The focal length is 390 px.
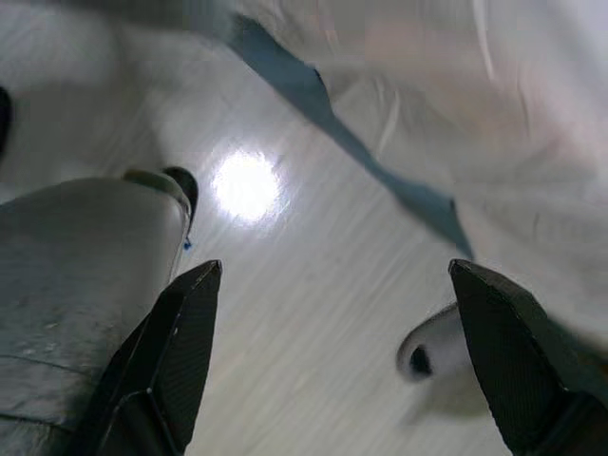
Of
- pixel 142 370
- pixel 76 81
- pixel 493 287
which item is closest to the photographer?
pixel 142 370

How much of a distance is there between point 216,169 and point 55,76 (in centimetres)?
23.2

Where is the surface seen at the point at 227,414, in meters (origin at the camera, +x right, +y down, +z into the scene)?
(-0.129, 0.319, 0.645)

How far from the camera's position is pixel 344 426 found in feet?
2.289

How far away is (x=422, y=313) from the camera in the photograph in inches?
26.52

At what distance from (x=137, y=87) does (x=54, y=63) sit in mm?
101

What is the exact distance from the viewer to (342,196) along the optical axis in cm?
60.1

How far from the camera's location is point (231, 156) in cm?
55.8

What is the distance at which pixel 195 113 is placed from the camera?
0.537 meters

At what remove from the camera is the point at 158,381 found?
6.7 centimetres

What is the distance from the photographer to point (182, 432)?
0.257 ft

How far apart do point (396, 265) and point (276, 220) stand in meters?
0.216

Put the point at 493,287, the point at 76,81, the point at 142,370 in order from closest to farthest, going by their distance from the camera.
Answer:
the point at 142,370, the point at 493,287, the point at 76,81

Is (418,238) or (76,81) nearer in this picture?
(76,81)

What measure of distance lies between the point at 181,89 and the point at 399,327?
0.514 meters

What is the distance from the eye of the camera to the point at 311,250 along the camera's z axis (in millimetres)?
610

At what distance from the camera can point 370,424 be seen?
0.708 meters

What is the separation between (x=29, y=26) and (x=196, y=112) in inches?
8.57

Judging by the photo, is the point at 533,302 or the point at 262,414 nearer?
the point at 533,302

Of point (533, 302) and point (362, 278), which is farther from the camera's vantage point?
point (362, 278)

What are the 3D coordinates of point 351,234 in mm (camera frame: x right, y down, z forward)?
(75, 16, 617)

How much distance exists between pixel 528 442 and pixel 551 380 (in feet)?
0.052

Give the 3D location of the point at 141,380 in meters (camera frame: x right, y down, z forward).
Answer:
(-0.028, 0.027, 0.066)
